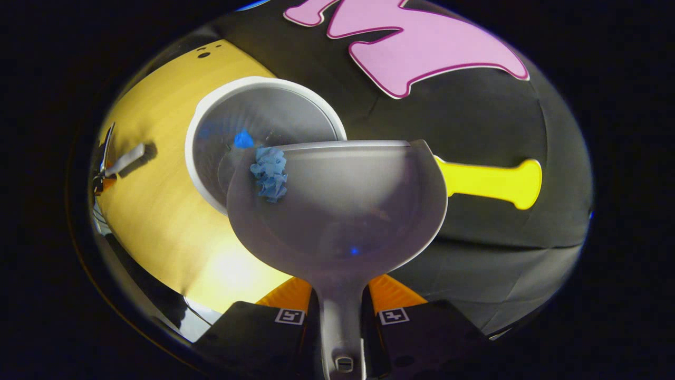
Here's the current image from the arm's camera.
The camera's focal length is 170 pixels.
[request] Range to the spot at pixel (209, 273)?
A) 17 in
B) 24 in
C) 12 in
D) 34 in
[reply] C)
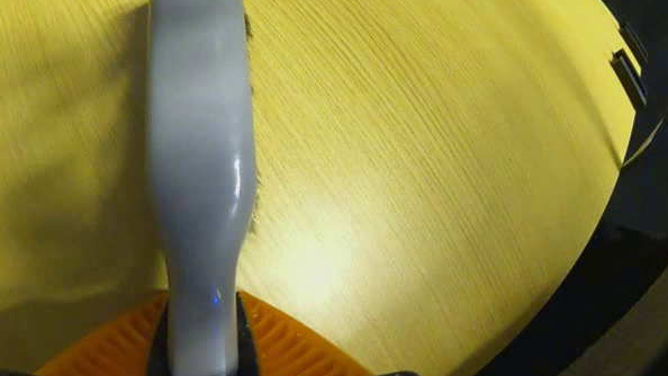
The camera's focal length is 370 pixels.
[request] Range to the spot at pixel (79, 331)?
A) 7 in
B) 15 in
C) 4 in
D) 10 in
[reply] C)
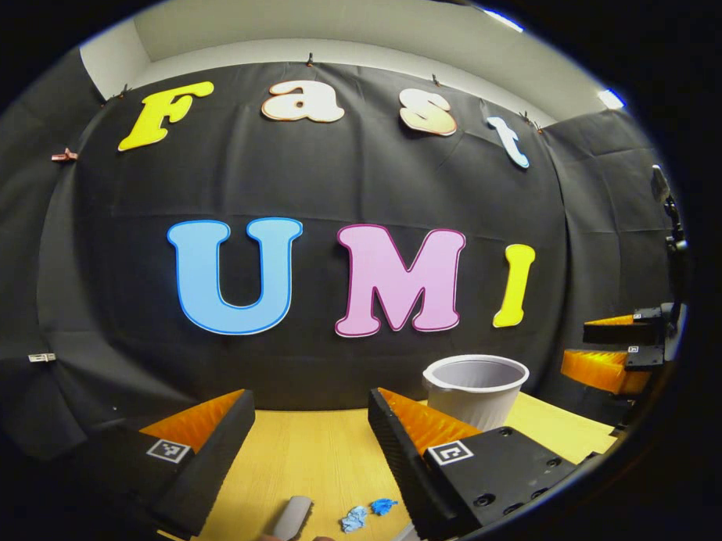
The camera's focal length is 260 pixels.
[request] Range to the desktop @ (307, 454)?
A) 6 in
B) 15 in
C) 9 in
[reply] B)
